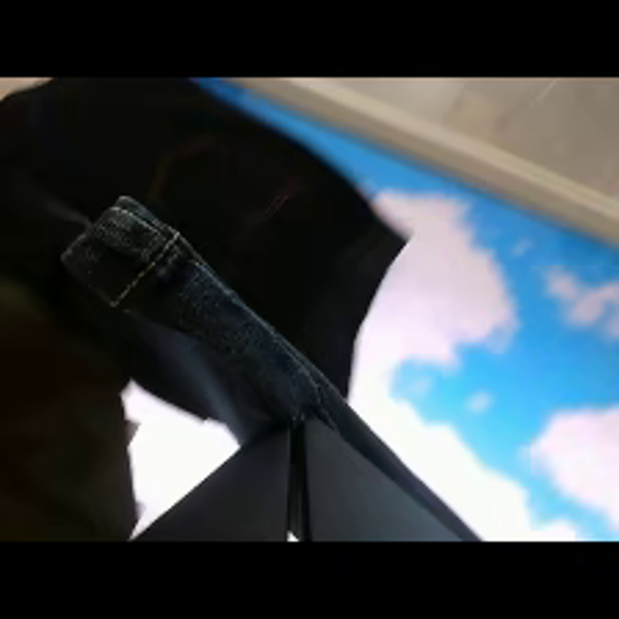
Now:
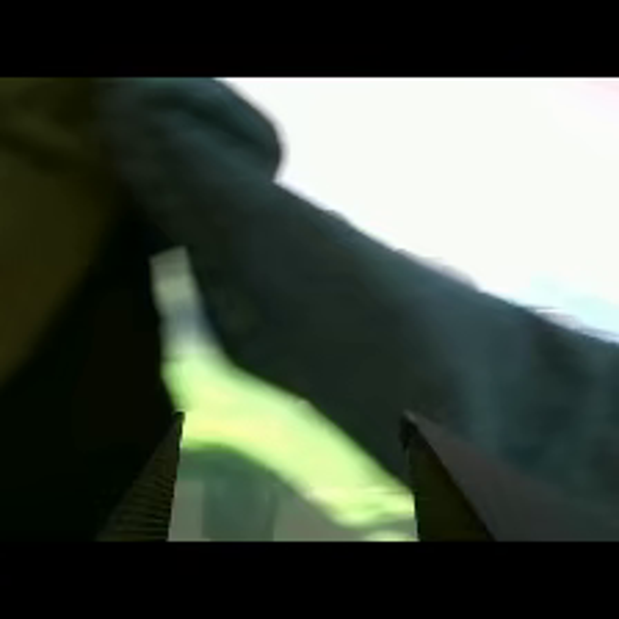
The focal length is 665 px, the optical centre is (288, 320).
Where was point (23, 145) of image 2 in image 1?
[69, 489]
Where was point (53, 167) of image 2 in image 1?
[86, 505]
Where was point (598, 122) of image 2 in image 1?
[452, 486]
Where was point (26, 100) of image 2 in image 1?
[75, 459]
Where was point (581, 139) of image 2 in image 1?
[441, 497]
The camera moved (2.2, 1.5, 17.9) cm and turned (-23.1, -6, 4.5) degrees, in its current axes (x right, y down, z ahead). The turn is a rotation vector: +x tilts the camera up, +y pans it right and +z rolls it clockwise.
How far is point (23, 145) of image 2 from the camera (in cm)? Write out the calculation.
Match in image 1: (69, 489)
Lens distortion: small
With the camera's turn undone = (69, 489) rotated by (23.1, 6, -4.5) degrees = (151, 229)
Shift in x = 151 - 23 = 128 px
Pixels from centre = 151 - 288 = -137 px
Depth = (focal length · move right - pixels from centre · move ahead) / shift = (665 · 2.2 - (-137) · 17.9) / 128 = (1463 - (-2452.3)) / 128 = 3915.3 / 128 = 30.6 cm
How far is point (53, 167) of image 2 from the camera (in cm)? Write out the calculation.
Match in image 1: (86, 505)
Lens distortion: small
With the camera's turn undone = (86, 505) rotated by (23.1, 6, -4.5) degrees = (170, 242)
Shift in x = 170 - 53 = 117 px
Pixels from centre = 170 - 288 = -118 px
Depth = (focal length · move right - pixels from centre · move ahead) / shift = (665 · 2.2 - (-118) · 17.9) / 117 = (1463 - (-2112.2)) / 117 = 3575.2 / 117 = 30.6 cm
